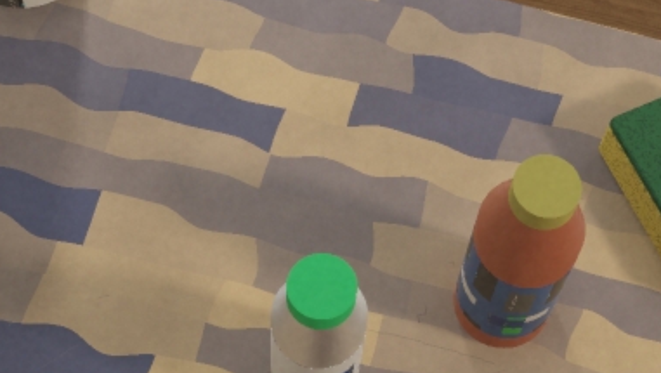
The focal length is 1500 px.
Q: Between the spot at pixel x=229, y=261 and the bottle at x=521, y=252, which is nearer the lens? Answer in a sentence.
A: Of the bottle at x=521, y=252 and the spot at pixel x=229, y=261, the lower depth value goes to the bottle at x=521, y=252.
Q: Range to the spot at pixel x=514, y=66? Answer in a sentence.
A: From the look of it, the spot at pixel x=514, y=66 is 32.3 in from the camera.
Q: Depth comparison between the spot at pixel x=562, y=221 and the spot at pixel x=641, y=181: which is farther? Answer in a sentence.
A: Comparing the spot at pixel x=562, y=221 with the spot at pixel x=641, y=181, the object at greater depth is the spot at pixel x=641, y=181.
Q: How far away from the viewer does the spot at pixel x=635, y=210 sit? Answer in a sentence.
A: The spot at pixel x=635, y=210 appears at a camera distance of 30.8 in.
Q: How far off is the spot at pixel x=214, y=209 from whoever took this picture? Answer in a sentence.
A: In this image, the depth of the spot at pixel x=214, y=209 is roughly 30.7 in.
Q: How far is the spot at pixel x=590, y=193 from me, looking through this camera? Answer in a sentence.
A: Along the camera's viewing axis, the spot at pixel x=590, y=193 is 31.1 in out.
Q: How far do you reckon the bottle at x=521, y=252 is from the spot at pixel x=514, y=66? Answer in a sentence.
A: The actual distance between the bottle at x=521, y=252 and the spot at pixel x=514, y=66 is close to 7.6 in.
